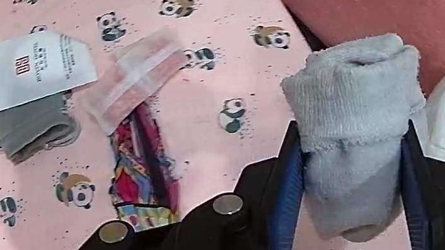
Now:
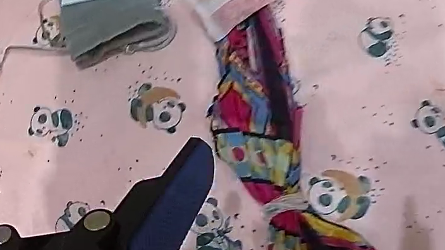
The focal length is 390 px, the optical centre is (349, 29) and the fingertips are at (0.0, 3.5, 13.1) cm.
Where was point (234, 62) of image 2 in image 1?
[123, 151]
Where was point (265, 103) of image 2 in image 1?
[147, 181]
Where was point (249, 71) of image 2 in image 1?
[134, 157]
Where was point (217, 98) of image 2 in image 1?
[114, 179]
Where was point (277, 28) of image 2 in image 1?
[152, 119]
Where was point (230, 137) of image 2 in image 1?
[126, 208]
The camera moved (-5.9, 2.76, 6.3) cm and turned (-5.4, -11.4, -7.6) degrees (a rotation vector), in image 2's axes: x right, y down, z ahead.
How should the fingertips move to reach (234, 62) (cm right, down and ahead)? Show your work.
In image 1: (123, 151)
Lens distortion: too large to triangulate
Depth ≈ 21.7 cm
Right of the camera ≈ -6.6 cm
Down from the camera ≈ 1.9 cm
Offset = (right, down, depth) - fingertips = (-6.6, 1.9, 21.7) - (0.0, 3.5, 13.1) = (-6.6, -1.6, 8.6) cm
Between the fingers? no
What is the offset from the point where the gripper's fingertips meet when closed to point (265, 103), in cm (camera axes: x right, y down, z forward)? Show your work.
In image 1: (147, 181)
Lens distortion: too large to triangulate
Depth ≈ 20.4 cm
Right of the camera ≈ -4.6 cm
Down from the camera ≈ 4.0 cm
Offset = (right, down, depth) - fingertips = (-4.6, 4.0, 20.4) - (0.0, 3.5, 13.1) = (-4.6, 0.5, 7.3) cm
Between the fingers? no
